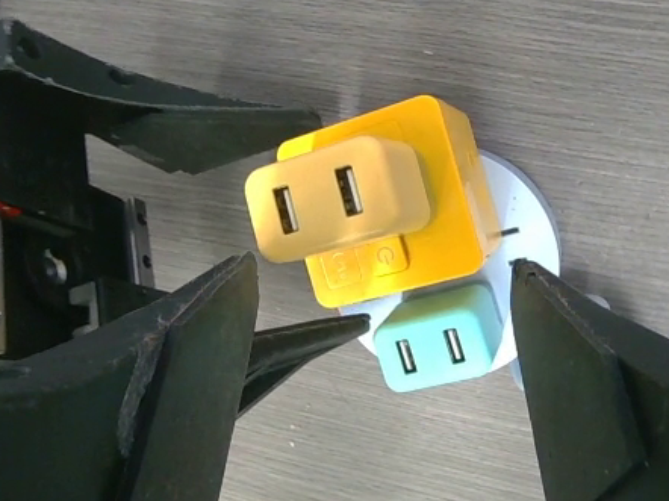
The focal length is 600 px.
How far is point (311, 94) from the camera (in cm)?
28.2
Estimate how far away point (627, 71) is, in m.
0.254
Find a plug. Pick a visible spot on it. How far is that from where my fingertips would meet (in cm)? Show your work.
Where the fingertips would meet: at (380, 272), depth ≈ 14.9 cm
Plug: at (438, 338), depth ≈ 20.7 cm
Forward = object depth - fingertip depth = 20.7 - 14.9 = 5.8 cm
Right of the fingertips ≈ 1.9 cm
Down from the fingertips ≈ 3.0 cm
Total distance = √(forward² + right² + down²) = √(5.8² + 1.9² + 3.0²) = 6.8 cm
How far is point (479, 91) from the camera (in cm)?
26.7
